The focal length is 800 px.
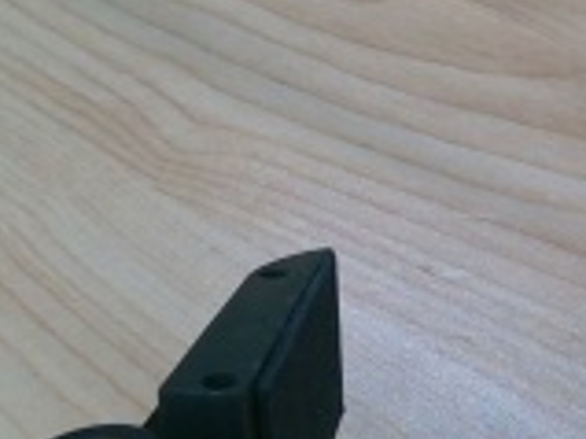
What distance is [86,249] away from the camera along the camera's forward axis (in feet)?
0.54

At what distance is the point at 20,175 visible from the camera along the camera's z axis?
0.590ft

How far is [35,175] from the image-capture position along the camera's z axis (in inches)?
7.06

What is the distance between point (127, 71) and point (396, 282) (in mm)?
86

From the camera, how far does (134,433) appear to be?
0.07 m

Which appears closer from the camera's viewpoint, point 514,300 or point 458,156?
point 514,300

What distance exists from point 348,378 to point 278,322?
0.06 m

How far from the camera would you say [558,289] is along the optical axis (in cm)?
14.1

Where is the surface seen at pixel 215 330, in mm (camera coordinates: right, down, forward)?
(-7, 11, 84)

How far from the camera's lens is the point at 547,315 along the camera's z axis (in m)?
0.14

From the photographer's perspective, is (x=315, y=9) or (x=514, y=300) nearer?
(x=514, y=300)

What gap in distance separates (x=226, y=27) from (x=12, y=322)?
0.09 metres

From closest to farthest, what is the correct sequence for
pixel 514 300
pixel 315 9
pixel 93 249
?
pixel 514 300 < pixel 93 249 < pixel 315 9

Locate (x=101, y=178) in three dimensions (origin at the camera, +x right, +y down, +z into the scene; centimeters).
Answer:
(-3.7, -0.8, 17.6)

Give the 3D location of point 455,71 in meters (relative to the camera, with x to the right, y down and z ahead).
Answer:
(0.037, -0.034, 0.184)

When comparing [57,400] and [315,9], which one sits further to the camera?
[315,9]

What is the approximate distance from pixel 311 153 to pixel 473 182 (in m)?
0.04

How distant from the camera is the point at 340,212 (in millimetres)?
161

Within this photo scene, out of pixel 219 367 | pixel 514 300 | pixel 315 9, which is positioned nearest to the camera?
pixel 219 367

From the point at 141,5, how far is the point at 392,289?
107 mm

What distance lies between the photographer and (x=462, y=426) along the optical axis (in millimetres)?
127

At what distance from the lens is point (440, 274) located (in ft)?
0.48

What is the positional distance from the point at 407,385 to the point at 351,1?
10.9cm
